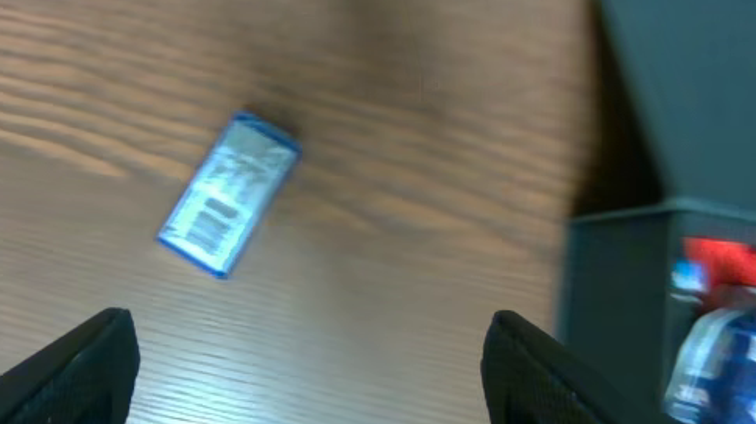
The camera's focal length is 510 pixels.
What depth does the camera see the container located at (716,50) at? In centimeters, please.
26.4 centimeters.

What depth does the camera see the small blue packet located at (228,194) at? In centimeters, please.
24.9 centimeters.

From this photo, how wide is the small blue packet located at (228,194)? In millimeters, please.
39 millimeters.

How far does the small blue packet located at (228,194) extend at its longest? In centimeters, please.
7.9 centimeters.

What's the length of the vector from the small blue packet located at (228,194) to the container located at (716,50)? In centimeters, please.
26.6 centimeters.

